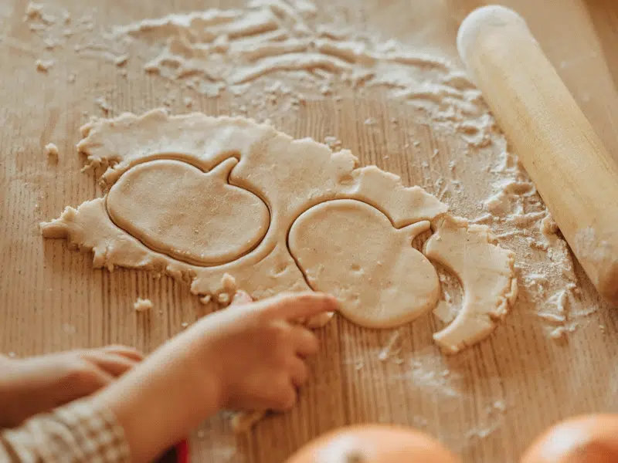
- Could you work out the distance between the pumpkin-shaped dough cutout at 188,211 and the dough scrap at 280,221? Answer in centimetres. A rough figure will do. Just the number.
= 6
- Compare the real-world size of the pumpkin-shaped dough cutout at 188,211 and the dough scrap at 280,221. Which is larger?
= dough scrap
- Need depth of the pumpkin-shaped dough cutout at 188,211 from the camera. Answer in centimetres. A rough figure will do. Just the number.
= 63
